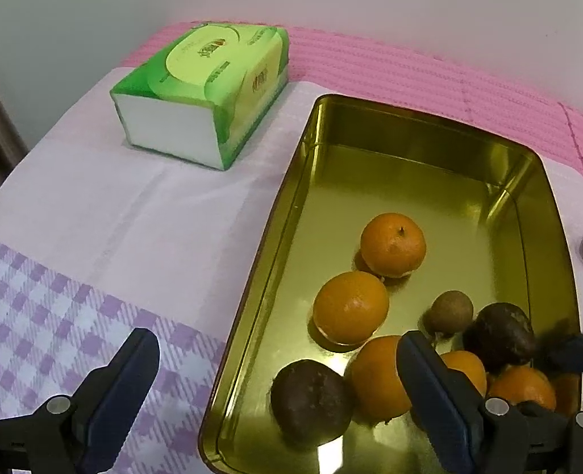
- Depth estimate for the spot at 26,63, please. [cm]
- Approximately 54.4 centimetres.
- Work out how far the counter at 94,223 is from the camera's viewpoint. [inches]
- Approximately 8.8 inches.
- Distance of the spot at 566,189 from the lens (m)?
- Approximately 0.260 metres.
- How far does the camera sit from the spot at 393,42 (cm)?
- Approximately 37.7 centimetres.
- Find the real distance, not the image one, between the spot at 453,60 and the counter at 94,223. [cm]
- Approximately 43.2 centimetres.
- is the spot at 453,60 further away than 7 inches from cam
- Yes.
